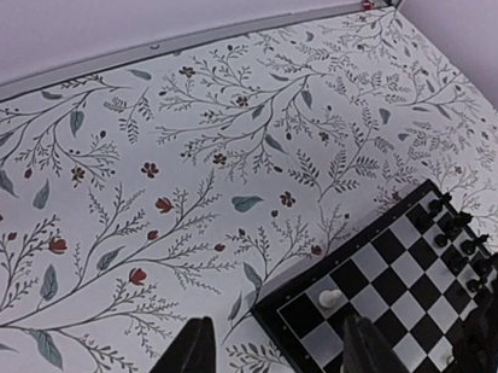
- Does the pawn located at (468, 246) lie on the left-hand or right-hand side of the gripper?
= right
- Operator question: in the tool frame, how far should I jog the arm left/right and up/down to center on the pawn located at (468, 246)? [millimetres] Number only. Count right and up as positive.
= 220, -225
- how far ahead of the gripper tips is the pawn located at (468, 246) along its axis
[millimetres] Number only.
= 269
